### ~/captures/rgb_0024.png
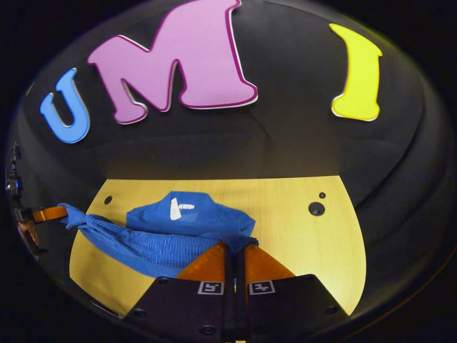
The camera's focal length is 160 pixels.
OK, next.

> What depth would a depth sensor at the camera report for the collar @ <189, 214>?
Depth: 0.459m.
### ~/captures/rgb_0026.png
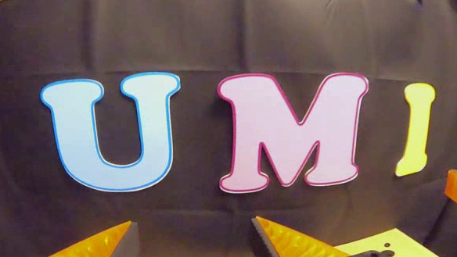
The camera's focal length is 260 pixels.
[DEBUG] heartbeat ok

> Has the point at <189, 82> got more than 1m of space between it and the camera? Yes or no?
No.
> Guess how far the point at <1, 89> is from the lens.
Maybe 0.454m.
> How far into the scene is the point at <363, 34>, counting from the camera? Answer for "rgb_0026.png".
0.508m from the camera.
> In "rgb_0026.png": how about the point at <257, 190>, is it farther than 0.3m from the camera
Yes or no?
Yes.
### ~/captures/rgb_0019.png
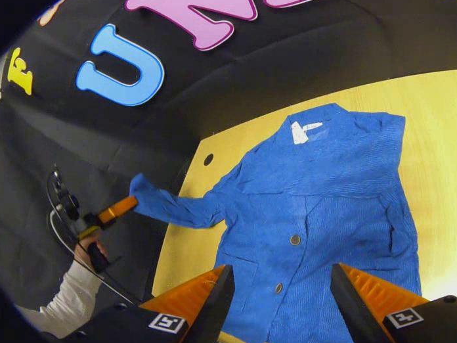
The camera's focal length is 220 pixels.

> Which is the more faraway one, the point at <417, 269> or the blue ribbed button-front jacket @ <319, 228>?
It would be the blue ribbed button-front jacket @ <319, 228>.
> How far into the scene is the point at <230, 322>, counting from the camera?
The point at <230, 322> sits about 0.341m away.
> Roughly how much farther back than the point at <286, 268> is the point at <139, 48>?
About 0.101m further away.
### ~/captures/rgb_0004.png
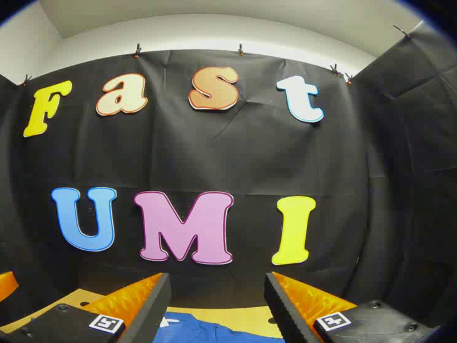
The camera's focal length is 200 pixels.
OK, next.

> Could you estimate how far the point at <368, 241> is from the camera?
The camera is 0.710m from the point at <368, 241>.
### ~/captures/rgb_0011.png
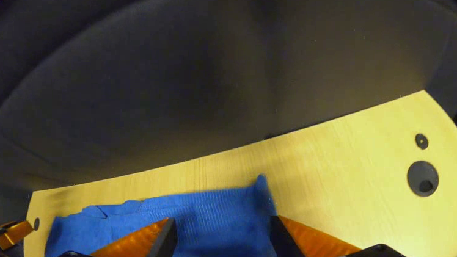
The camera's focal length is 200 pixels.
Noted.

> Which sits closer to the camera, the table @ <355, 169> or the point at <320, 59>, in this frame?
The point at <320, 59>, by the look of it.
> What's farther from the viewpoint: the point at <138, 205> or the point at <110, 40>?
It's the point at <138, 205>.
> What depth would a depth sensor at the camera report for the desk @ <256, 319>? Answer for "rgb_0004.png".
0.594m, roughly.
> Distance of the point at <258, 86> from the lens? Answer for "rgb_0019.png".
Approximately 0.553m.
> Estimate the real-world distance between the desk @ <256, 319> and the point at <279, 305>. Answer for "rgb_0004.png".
About 0.788m, straight-line.
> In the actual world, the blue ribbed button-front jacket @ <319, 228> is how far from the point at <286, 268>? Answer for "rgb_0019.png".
0.102m
